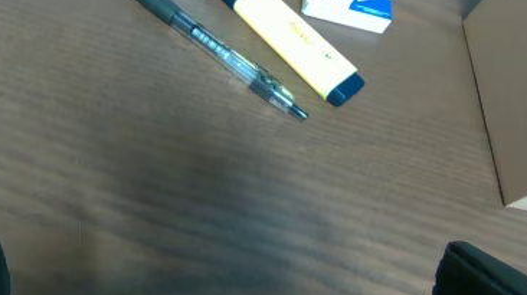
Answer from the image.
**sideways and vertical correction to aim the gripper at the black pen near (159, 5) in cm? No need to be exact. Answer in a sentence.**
Getting the TCP in line with the black pen near (159, 5) takes 3 cm to the left and 1 cm up.

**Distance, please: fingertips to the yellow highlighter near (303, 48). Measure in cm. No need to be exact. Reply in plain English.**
Straight-line range from the fingertips to the yellow highlighter near (303, 48): 18 cm.

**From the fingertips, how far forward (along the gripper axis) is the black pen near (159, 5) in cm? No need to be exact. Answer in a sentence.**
In the pointing direction, the distance still to close between the jaws and the black pen near (159, 5) is 18 cm.

